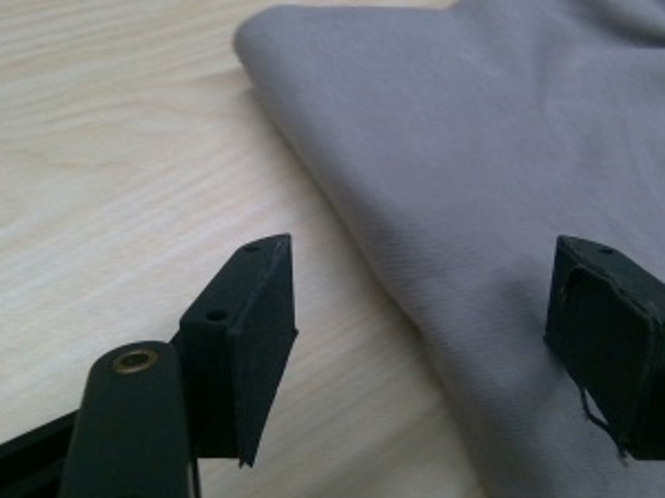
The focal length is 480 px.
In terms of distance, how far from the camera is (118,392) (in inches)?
2.54

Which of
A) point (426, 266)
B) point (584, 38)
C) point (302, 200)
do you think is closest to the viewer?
point (426, 266)

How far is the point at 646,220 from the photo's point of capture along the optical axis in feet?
0.49

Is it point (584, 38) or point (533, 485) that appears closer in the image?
point (533, 485)

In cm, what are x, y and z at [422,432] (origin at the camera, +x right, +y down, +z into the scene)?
(2.3, 4.7, 12.1)

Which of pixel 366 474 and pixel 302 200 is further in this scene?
pixel 302 200

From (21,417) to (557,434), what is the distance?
119 mm

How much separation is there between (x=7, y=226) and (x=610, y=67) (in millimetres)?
209

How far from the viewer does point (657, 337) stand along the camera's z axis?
0.07 metres

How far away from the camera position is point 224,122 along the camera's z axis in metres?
0.16

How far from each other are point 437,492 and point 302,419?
3.7 centimetres

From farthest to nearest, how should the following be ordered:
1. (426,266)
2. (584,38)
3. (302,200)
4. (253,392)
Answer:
(584,38), (302,200), (426,266), (253,392)

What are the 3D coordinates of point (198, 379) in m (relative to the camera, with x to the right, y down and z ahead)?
(-0.020, 0.019, 0.073)

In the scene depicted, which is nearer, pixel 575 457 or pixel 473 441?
pixel 575 457

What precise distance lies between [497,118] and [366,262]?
0.07 m

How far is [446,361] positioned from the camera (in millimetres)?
103

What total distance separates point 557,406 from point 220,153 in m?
0.12

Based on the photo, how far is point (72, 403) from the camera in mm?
119

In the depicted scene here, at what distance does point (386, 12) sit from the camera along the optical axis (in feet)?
0.54

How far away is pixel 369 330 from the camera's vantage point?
13.2 cm

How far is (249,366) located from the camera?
76 millimetres

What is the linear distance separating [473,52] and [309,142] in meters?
0.08

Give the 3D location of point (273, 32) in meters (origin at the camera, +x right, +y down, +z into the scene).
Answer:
(-0.018, -0.066, 0.149)
